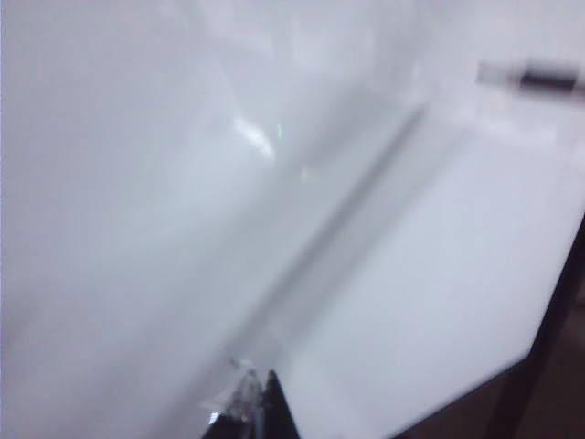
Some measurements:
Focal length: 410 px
distance from camera to the surface at 249,132?
(A) 35 cm
(B) 16 cm
(C) 24 cm
(D) 52 cm
Answer: C
distance from camera to the surface at 360,290?
(A) 175 cm
(B) 81 cm
(C) 17 cm
(D) 37 cm
Answer: D
distance from camera to the surface at 505,279?
(A) 50 cm
(B) 17 cm
(C) 85 cm
(D) 30 cm
Answer: A
distance from camera to the surface at 378,357?
(A) 87 cm
(B) 44 cm
Answer: B
